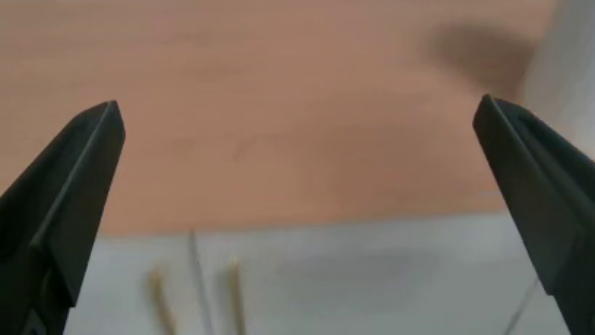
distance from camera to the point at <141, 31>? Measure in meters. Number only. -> 0.702
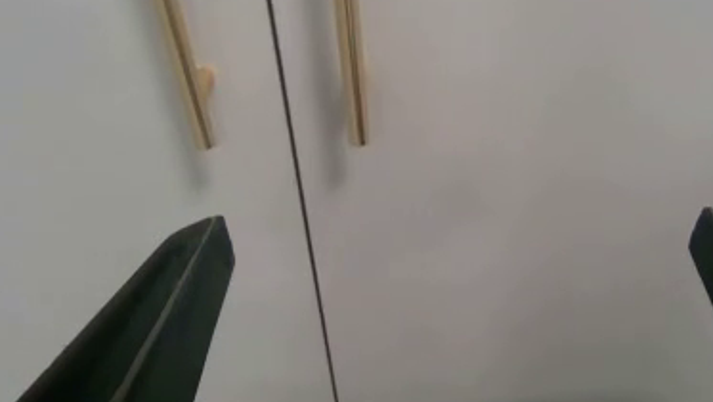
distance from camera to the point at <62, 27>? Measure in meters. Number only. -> 0.315
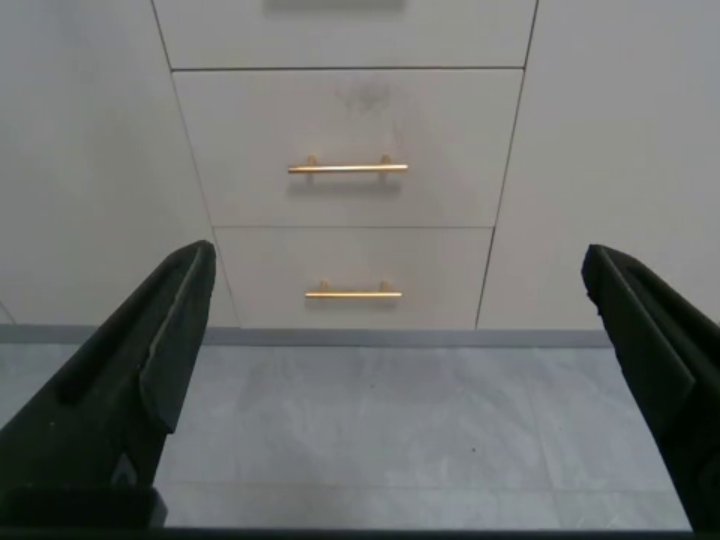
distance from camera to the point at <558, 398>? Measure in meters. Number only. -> 0.883
